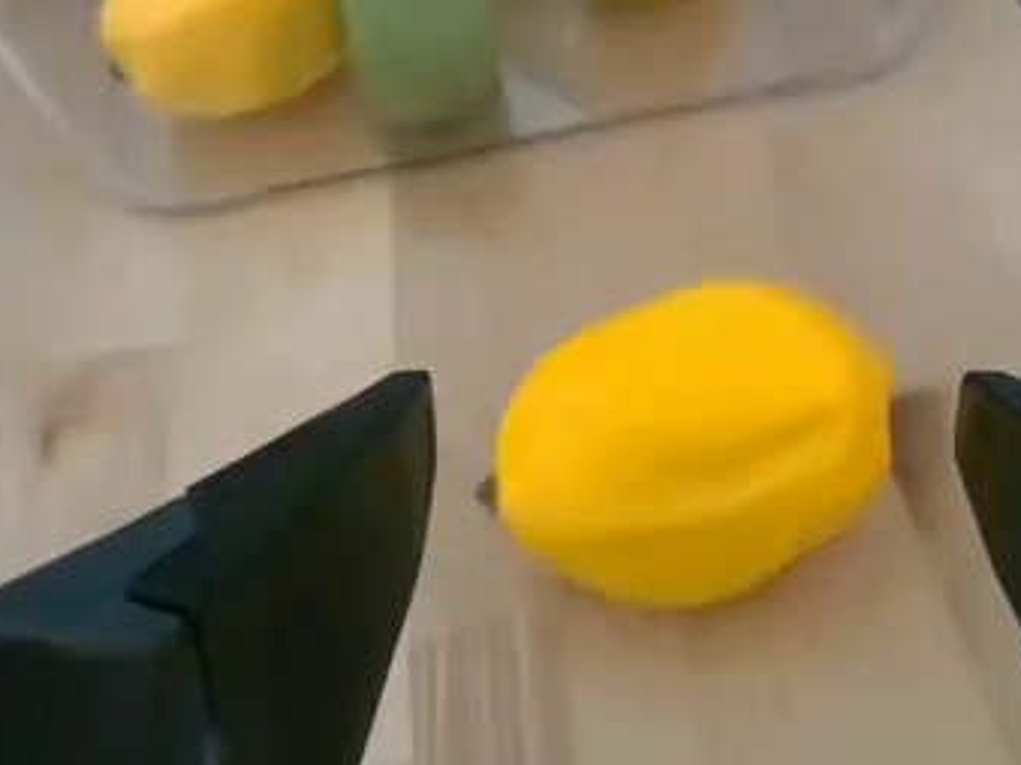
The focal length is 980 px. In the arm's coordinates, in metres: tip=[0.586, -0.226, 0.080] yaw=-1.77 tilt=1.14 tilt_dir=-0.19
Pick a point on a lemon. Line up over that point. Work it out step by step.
Lemon: at (697, 444)
Where the gripper would land: (691, 706)
Offset right in the picture ≈ 0.001 m
Offset up in the picture ≈ 0.024 m
Picture right, in the arm's axes = (cos(yaw), sin(yaw)) = (cos(-1.77), sin(-1.77)) = (-0.198, -0.980)
Picture up, in the arm's axes = (-sin(yaw), cos(yaw)) = (0.980, -0.198)
Move = offset right × picture right + offset up × picture up = 0.001 × (-0.198, -0.980) + 0.024 × (0.980, -0.198) = (0.023, -0.006) m
Target = tip + move = (0.586, -0.226) + (0.023, -0.006) = (0.609, -0.232) m
Length of the move = √(0.023² + (-0.006)²) = 0.024 m
Lined up before moving (within 0.02 m)? 0.024 ≥ 0.02, so no
